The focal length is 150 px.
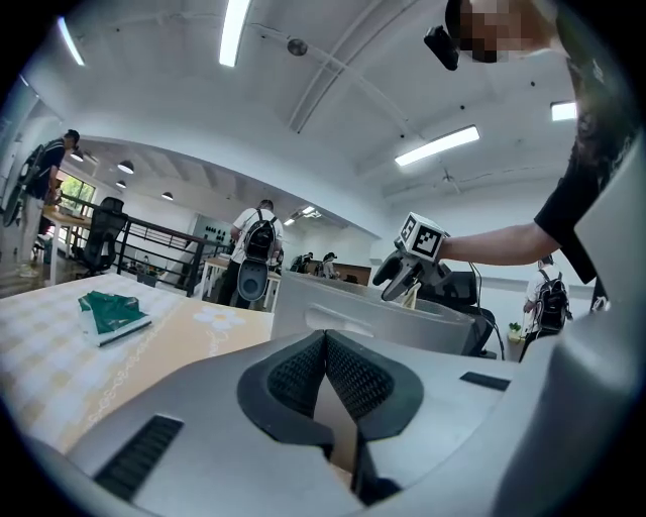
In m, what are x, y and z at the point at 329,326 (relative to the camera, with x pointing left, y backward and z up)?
(-0.008, -0.161, -0.077)

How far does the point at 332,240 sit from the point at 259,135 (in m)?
4.085

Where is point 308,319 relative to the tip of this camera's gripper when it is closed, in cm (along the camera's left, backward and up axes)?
(2.5, -6.4, -2.1)

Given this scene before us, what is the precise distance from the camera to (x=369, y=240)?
439.0 cm

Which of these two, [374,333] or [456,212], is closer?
[374,333]

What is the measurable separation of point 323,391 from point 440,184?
3.801m

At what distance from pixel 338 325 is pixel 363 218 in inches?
140.92

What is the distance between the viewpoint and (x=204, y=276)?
1853 mm

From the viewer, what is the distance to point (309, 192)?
2.788 metres

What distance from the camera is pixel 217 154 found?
76.16 inches

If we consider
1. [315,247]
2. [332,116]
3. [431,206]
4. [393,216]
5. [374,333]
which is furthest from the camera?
[315,247]

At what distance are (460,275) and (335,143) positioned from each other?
328.0cm

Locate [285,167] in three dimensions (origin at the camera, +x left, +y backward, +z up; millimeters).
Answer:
(688, -2522, 1661)

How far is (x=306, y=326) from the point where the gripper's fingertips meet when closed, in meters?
0.076

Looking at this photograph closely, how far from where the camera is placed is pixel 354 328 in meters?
0.143

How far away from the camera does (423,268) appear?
0.994ft

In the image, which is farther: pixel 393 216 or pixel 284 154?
pixel 393 216

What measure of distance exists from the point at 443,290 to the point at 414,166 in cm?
304.6

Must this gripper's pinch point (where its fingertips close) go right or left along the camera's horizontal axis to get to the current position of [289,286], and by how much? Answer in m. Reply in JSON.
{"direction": "left", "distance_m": 0.053}

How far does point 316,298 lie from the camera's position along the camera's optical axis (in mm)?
172

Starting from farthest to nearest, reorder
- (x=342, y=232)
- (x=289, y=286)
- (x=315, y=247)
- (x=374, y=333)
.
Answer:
(x=315, y=247) → (x=342, y=232) → (x=289, y=286) → (x=374, y=333)

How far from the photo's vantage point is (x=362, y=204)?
11.282 feet

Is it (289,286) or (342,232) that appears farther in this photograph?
(342,232)

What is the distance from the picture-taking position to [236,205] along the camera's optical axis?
5.724 m

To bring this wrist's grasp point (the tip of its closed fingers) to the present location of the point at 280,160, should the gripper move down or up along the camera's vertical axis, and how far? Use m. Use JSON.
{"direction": "up", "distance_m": 1.838}

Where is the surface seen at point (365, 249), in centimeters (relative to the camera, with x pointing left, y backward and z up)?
(-127.7, -442.4, 22.8)

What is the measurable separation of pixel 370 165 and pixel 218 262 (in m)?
3.497
